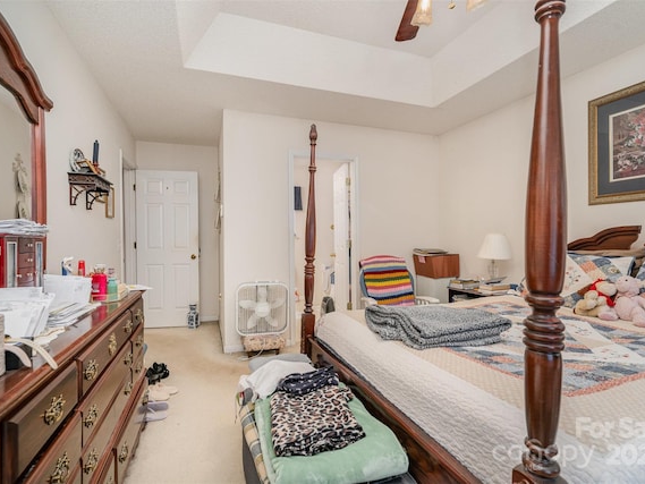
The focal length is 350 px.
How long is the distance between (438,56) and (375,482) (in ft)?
11.5

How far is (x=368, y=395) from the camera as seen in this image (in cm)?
150

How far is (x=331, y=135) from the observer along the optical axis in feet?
12.9

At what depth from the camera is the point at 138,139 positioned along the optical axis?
4.68 m

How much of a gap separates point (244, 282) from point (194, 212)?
1736 mm

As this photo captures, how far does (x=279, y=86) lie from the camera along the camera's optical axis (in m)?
3.01

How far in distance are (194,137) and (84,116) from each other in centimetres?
207

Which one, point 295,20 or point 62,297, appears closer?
point 62,297

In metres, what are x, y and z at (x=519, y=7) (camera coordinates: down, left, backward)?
(-1.72, -1.44, -2.51)

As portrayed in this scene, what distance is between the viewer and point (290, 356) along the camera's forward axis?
7.03 feet

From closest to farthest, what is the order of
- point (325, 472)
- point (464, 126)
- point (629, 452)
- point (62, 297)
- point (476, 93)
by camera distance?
point (629, 452) → point (325, 472) → point (62, 297) → point (476, 93) → point (464, 126)

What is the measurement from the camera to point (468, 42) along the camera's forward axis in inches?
117

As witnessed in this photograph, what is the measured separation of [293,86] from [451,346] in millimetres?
2473

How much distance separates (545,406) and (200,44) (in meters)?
3.03

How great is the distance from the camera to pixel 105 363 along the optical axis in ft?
4.50

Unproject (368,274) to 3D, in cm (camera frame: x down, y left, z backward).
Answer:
(32, -45, -337)

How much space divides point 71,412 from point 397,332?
123 centimetres

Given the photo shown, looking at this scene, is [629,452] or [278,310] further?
[278,310]

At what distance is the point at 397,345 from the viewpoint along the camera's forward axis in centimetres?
155

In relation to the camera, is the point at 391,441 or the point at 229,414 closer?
the point at 391,441

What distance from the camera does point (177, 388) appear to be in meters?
2.81

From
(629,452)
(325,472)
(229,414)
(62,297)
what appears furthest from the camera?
(229,414)

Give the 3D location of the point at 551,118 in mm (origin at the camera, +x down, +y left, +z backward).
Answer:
(-267, -495, -740)
